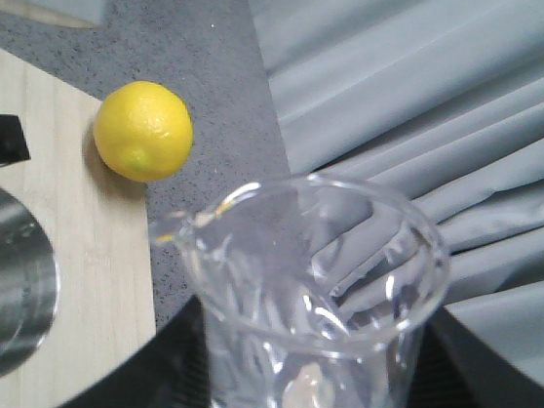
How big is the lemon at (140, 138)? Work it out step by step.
Physical size ~ 7.0 cm
Opposite edges: (123, 176), (164, 87)
Size in pixels = sqrt((164 - 123)**2 + (176 - 87)**2) = 98 px
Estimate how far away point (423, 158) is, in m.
0.597
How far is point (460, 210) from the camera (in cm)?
56.1
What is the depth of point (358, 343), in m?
0.065
